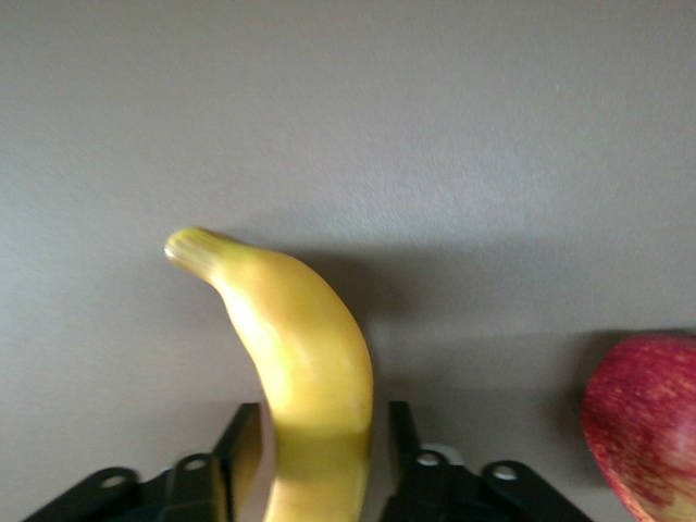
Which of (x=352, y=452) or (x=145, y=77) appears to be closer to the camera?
(x=352, y=452)

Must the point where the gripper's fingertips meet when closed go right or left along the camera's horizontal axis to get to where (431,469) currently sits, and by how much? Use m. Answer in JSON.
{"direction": "right", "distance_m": 0.031}

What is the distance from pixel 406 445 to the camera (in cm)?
12.6

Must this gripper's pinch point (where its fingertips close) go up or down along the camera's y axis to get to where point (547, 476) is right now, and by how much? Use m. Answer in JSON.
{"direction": "down", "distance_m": 0.019}

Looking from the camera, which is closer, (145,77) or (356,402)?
(356,402)

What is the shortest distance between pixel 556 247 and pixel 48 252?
20.4 centimetres

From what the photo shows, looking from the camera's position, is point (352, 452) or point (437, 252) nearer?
point (352, 452)

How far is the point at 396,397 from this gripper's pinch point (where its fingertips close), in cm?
3.0

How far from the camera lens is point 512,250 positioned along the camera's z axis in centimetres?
15.8

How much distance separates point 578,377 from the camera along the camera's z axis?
159mm

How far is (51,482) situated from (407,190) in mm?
194

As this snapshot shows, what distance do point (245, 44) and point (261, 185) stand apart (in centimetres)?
5.5

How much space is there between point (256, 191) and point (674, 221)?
6.16 inches

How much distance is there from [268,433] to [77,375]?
8.5 centimetres

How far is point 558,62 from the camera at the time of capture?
0.503 feet

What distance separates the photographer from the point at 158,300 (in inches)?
6.75

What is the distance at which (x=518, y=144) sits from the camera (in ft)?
0.51

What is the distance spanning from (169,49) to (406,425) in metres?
0.17

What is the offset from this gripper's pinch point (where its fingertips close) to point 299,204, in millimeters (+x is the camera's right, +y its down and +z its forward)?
(-10, -86, 0)

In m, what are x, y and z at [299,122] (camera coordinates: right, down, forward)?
(-0.020, -0.055, 0.163)

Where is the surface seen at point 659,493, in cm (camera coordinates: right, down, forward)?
(8.2, 6.1, 11.2)

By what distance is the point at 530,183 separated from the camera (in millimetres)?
156

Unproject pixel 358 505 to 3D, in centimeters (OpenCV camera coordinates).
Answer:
(0.2, 7.9, 13.9)

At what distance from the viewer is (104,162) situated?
171mm

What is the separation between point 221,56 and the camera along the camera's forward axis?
16.4cm
